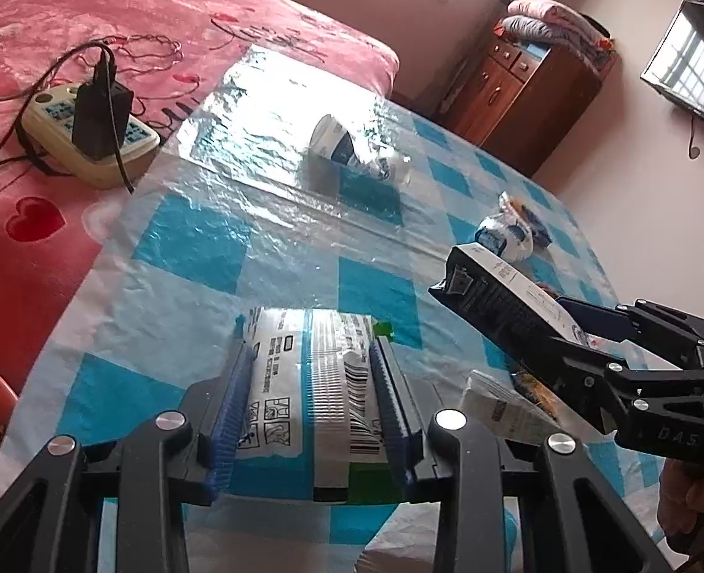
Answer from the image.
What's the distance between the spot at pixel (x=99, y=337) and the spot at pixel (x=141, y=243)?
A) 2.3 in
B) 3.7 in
A) 2.3 in
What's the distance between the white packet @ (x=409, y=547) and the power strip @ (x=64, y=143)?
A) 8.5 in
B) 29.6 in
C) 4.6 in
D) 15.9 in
D) 15.9 in
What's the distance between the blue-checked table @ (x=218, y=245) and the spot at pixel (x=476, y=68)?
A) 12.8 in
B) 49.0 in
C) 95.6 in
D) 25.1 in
C) 95.6 in
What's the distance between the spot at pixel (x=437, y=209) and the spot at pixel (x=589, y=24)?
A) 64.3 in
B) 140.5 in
A) 64.3 in
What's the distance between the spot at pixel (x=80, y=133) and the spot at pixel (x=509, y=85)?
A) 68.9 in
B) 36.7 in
A) 68.9 in
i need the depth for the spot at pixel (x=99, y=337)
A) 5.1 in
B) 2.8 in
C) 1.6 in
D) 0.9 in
A) 5.1 in
